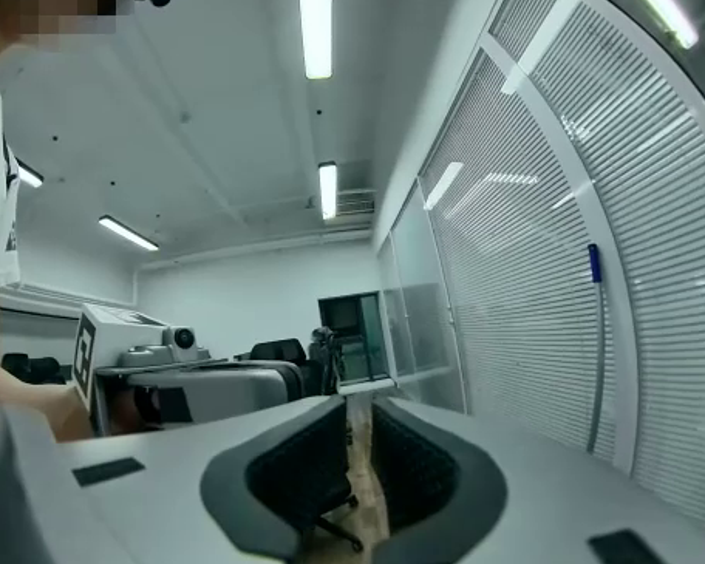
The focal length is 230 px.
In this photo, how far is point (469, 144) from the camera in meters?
1.203

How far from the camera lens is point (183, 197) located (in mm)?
3153

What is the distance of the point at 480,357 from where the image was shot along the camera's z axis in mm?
1449

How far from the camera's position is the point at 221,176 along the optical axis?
307.9 cm

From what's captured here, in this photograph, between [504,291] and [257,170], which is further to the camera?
[257,170]

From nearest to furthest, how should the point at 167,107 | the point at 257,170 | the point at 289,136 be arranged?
the point at 167,107, the point at 289,136, the point at 257,170

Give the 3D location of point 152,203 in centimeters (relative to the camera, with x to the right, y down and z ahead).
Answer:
(-322.4, -127.9, 301.0)

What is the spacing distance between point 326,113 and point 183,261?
12.572 ft

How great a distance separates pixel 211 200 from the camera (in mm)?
3413

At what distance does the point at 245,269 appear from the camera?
14.211ft

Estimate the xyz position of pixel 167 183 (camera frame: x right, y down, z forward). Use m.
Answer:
(-2.710, -1.459, 2.780)

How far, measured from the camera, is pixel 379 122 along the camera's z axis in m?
2.759

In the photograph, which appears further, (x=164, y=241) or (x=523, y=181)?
(x=164, y=241)

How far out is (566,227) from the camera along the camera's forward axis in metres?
0.698

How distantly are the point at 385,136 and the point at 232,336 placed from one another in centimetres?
420.3

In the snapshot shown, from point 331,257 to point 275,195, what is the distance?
155.2cm

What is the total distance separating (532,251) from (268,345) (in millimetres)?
1623

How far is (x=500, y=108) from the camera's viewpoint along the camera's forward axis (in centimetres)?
87.6

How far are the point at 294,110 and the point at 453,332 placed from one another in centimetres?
291.9

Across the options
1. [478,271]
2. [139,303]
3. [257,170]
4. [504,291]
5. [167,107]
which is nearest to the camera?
[504,291]

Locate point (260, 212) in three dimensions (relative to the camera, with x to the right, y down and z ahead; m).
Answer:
(-1.704, -1.292, 4.091)

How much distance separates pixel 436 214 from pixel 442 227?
0.146 meters

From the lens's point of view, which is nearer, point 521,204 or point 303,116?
point 521,204
